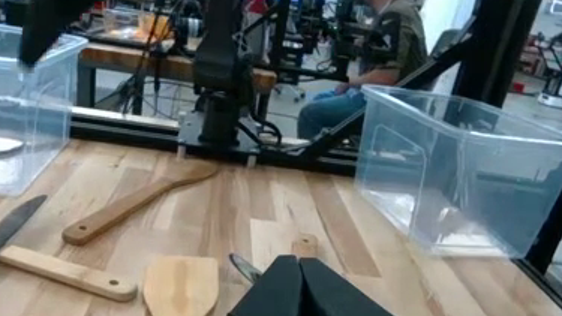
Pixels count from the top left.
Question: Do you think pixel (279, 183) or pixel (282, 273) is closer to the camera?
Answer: Pixel (282, 273).

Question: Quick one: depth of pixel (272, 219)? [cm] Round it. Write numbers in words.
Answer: Fifty-two centimetres.

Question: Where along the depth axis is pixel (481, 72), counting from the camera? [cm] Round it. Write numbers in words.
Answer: Eighty centimetres.

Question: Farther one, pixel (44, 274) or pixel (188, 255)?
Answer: Pixel (188, 255).

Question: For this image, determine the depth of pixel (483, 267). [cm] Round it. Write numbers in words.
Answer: Fifty centimetres.

